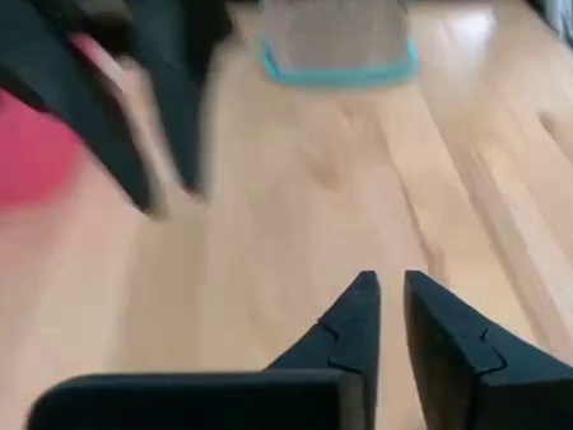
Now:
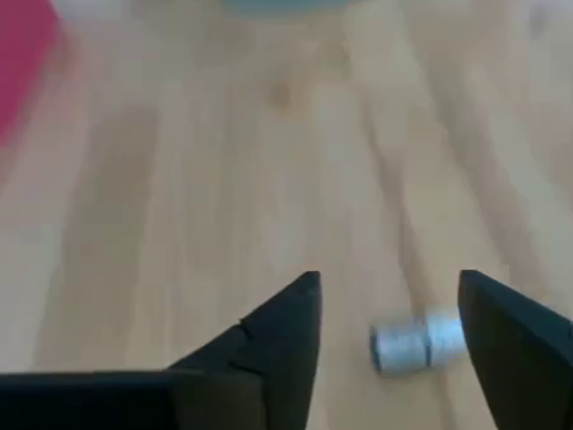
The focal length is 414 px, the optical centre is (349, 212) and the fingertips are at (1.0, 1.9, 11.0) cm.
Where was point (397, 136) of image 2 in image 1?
[434, 218]
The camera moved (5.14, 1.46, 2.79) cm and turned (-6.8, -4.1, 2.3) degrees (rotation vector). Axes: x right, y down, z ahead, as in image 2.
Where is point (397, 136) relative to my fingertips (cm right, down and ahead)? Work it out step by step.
Match in image 1: (434, 218)
Lens distortion: small
Corrected for the turn = (434, 218) rotated by (6.8, 4.1, -2.3) degrees = (465, 164)
Disparity in x = 465 - 397 = 68 px
Pixels from centre = 465 - 349 = 116 px
Depth = (focal length × move right - pixels from centre × move ahead) / disparity = (414 × 5.14 - 116 × 2.79) / 68 = (2127.96 - 323.64) / 68 = 1804.32 / 68 = 26.5 cm
Right of the camera = (x - centre x) × depth / focal length = (397 - 349) × 26.5 / 414 = 3.1 cm
Down from the camera = (y - centre y) × depth / focal length = (136 - 212) × 26.5 / 414 = -4.9 cm
From the fingertips = (right, down, depth) - fingertips = (3.1, -4.9, 26.5) - (1.0, 1.9, 11.0) = (2.1, -6.8, 15.5) cm
Is that point where the fingertips would close? no
